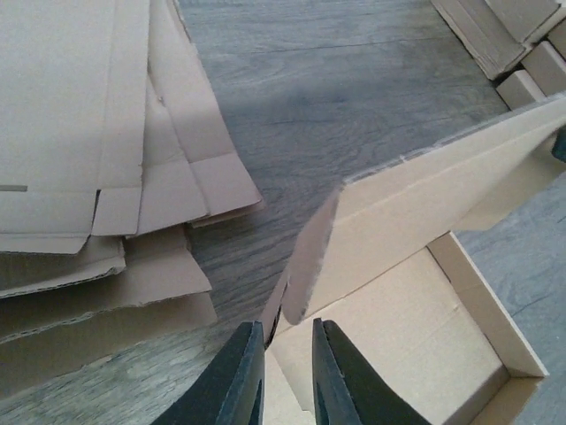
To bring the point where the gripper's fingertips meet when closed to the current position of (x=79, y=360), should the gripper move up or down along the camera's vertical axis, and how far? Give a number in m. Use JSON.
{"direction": "down", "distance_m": 0.039}

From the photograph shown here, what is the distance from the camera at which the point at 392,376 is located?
0.254m

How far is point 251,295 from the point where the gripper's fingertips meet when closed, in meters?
0.157

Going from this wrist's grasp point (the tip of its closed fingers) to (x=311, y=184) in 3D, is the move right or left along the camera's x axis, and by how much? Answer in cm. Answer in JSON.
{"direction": "right", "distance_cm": 2.1}

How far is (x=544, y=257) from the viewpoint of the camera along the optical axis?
0.360m

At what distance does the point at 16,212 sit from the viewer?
212 mm

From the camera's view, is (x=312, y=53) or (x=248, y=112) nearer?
(x=248, y=112)

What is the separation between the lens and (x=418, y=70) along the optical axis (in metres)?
0.430

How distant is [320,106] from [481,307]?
0.236m

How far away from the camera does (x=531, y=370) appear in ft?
0.884

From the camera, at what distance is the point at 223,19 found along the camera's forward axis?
360mm

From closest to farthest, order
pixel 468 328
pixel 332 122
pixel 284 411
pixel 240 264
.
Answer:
pixel 284 411 < pixel 240 264 < pixel 468 328 < pixel 332 122

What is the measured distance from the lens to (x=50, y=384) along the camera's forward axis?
7.54 inches

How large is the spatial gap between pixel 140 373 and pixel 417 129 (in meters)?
0.348

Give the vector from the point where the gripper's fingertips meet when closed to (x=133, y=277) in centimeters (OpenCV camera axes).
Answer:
(-8.9, 0.1, 10.5)

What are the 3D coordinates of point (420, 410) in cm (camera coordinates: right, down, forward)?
(9.8, 14.2, 25.0)

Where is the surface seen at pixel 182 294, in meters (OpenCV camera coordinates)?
(-0.055, 0.042, 0.184)

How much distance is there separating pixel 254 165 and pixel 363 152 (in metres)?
0.114

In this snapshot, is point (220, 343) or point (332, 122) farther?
point (332, 122)

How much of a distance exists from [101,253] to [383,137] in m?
0.280

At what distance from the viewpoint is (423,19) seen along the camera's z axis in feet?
1.588

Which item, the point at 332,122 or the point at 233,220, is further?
the point at 332,122

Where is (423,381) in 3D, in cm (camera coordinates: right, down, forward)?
(10.4, 12.5, 26.1)

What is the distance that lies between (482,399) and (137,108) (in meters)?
0.351

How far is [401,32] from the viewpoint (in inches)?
17.85

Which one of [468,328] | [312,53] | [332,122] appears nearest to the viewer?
[468,328]

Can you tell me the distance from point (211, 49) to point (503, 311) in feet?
1.146
